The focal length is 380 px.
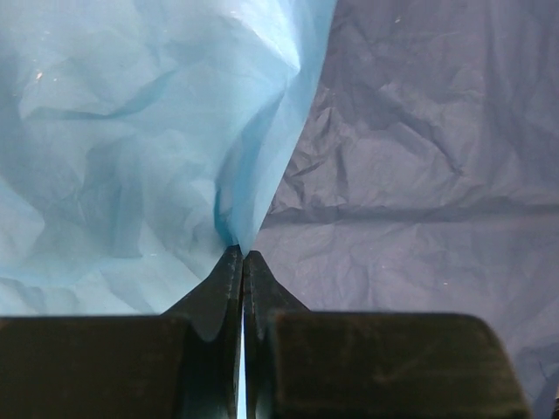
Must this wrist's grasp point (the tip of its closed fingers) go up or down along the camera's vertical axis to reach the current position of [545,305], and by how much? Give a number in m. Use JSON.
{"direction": "down", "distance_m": 0.045}

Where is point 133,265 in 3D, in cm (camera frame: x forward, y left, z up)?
(16.1, 6.4, -2.5)

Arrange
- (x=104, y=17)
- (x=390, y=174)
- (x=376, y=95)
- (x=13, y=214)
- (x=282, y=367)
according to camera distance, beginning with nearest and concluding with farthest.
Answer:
(x=282, y=367) → (x=104, y=17) → (x=13, y=214) → (x=376, y=95) → (x=390, y=174)

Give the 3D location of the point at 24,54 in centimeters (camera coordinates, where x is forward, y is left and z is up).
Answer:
(11.3, 8.1, 4.9)

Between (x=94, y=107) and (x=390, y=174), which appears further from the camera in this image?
(x=390, y=174)

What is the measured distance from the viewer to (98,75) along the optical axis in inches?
4.76

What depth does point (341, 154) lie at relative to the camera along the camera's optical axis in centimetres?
16.7

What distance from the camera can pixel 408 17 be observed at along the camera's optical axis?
14.4cm

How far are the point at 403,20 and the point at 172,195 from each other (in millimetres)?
111

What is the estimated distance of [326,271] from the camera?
0.656 feet

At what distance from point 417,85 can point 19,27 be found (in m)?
0.146

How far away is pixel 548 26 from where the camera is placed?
160 mm

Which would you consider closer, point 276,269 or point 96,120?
point 96,120

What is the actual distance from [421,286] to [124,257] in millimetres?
164

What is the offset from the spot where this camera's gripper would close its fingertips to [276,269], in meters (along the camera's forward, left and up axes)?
(0.040, -0.014, -0.011)

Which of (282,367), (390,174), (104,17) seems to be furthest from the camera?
(390,174)

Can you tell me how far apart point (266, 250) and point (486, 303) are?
155mm

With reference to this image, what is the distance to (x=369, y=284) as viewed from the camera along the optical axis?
0.700 ft

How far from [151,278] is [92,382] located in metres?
0.143

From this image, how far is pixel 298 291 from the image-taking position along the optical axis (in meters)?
0.198

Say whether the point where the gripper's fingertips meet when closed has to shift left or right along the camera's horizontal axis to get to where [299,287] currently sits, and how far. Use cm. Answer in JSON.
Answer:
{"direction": "right", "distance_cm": 2.6}

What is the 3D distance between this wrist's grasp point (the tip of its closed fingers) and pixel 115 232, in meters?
0.053

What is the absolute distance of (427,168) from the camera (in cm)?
18.1

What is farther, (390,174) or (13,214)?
(390,174)

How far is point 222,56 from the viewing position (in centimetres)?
13.1

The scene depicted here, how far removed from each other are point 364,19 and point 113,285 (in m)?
0.148

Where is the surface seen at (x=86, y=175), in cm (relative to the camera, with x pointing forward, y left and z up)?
(13.6, 7.3, 1.3)
